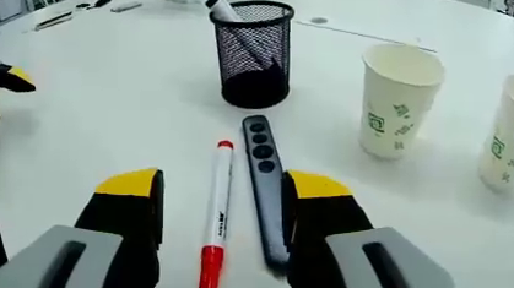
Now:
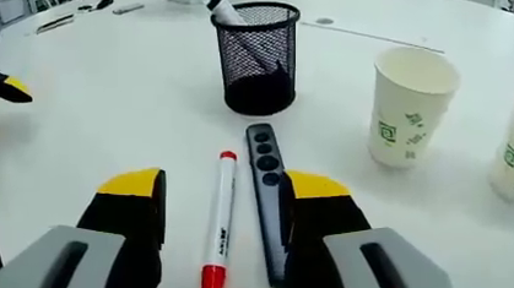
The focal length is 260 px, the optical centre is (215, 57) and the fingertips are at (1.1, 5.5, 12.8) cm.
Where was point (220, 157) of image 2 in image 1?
[218, 146]
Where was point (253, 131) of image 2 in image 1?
[249, 122]
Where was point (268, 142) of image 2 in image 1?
[263, 133]
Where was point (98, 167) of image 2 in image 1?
[96, 163]
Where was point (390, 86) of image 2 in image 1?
[378, 78]
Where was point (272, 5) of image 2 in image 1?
[268, 4]
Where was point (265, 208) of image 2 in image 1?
[261, 193]
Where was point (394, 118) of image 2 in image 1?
[382, 109]
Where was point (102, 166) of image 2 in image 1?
[100, 162]
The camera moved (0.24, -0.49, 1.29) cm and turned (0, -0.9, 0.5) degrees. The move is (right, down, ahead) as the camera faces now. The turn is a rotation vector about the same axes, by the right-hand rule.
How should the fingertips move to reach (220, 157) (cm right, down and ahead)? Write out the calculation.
Match in image 1: (218, 146)
Lens distortion: too large to triangulate
Depth ≈ 19.7 cm
Right of the camera ≈ 0.4 cm
Down from the camera ≈ 8.0 cm
Offset = (right, down, depth) - fingertips = (0.4, 8.0, 19.7) - (1.1, 5.5, 12.8) = (-0.7, 2.5, 6.9) cm
Is that point where the fingertips would close? no
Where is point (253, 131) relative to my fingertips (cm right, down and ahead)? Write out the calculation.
Match in image 1: (249, 122)
Lens distortion: small
Corrected for the turn = (249, 122) rotated by (0, 0.9, -0.5) degrees = (254, 122)
Parallax in y = 122 - 131 = -9 px, too small to triangulate
Depth ≈ 21.9 cm
Right of the camera ≈ 3.3 cm
Down from the camera ≈ 6.5 cm
Offset = (right, down, depth) - fingertips = (3.3, 6.5, 21.9) - (1.1, 5.5, 12.8) = (2.2, 1.0, 9.1) cm
Is that point where the fingertips would close? no
